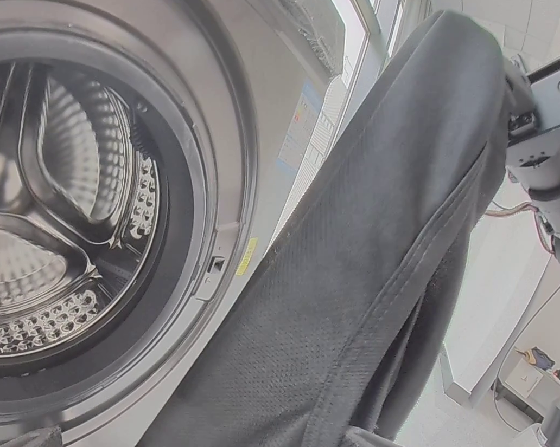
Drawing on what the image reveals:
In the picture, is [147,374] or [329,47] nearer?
[147,374]

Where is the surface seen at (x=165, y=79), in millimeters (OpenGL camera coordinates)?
(-78, 112, -196)

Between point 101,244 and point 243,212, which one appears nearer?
point 243,212

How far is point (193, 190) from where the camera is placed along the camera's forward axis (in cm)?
25.5

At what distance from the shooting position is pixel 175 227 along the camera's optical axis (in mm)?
288

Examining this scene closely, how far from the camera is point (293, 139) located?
1.182ft

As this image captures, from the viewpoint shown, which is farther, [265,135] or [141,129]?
[265,135]

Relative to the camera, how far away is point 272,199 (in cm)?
36.8

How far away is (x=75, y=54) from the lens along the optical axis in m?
0.130

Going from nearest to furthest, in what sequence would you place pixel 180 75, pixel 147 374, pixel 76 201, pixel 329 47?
1. pixel 180 75
2. pixel 147 374
3. pixel 329 47
4. pixel 76 201

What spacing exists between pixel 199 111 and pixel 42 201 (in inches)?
13.03

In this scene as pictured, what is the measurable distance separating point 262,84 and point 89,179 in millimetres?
354

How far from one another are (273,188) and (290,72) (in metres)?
0.135

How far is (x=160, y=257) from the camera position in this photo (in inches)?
12.01

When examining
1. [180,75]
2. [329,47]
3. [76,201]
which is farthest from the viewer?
[76,201]

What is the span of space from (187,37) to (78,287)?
479mm

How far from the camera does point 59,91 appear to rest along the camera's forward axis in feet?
1.121

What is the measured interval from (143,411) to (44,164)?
41.0cm

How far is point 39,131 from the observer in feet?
1.054

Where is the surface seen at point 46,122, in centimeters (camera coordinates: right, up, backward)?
(-33.3, 17.7, -33.1)

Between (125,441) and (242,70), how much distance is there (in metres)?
0.489

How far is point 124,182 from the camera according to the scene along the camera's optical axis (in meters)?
0.489

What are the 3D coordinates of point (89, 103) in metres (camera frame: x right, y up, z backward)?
(-0.285, 0.212, -0.380)
